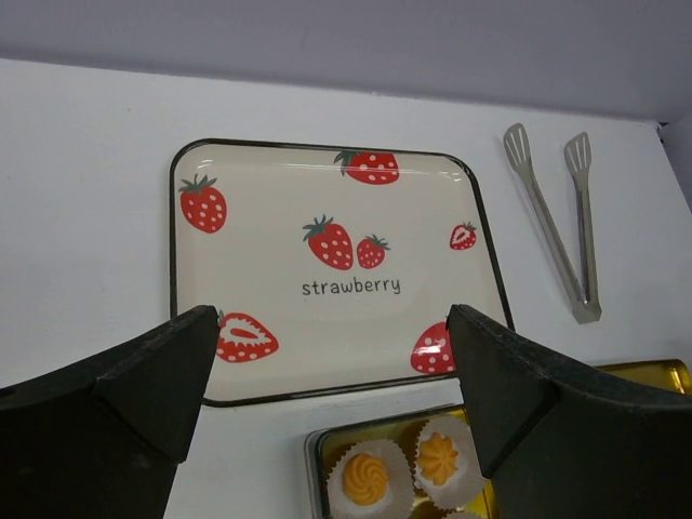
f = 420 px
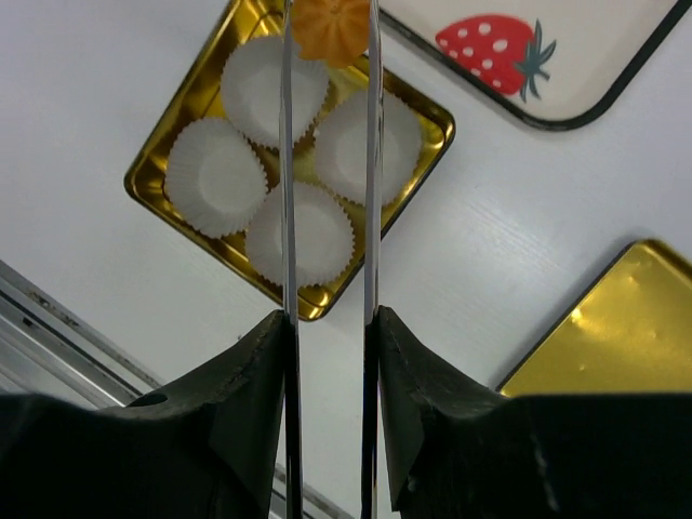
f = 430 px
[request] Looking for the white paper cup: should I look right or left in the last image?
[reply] left
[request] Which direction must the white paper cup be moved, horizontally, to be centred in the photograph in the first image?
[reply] left
